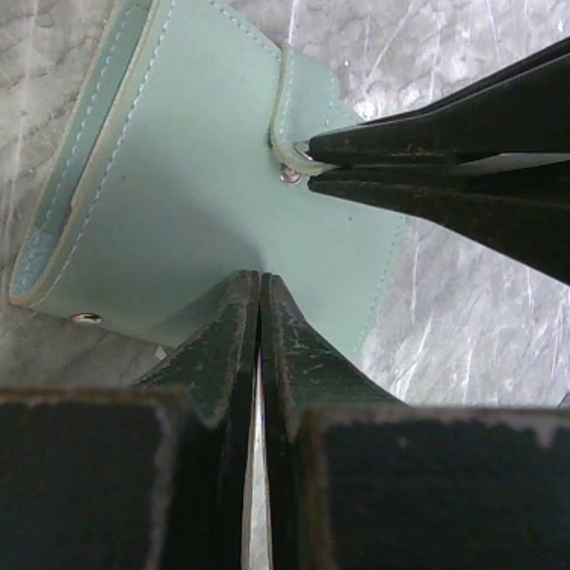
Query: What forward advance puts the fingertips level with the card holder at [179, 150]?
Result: 0.5 inches.
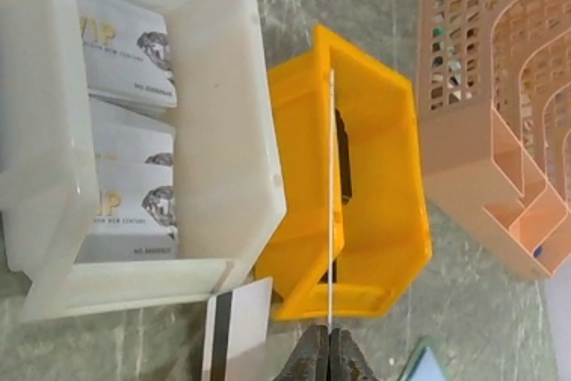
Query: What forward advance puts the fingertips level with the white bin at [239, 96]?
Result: 7.4 inches.
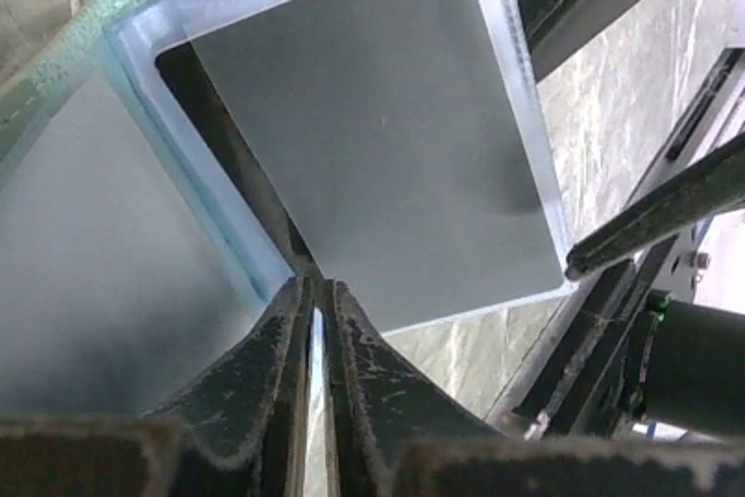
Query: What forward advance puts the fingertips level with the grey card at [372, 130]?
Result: 0.5 inches.
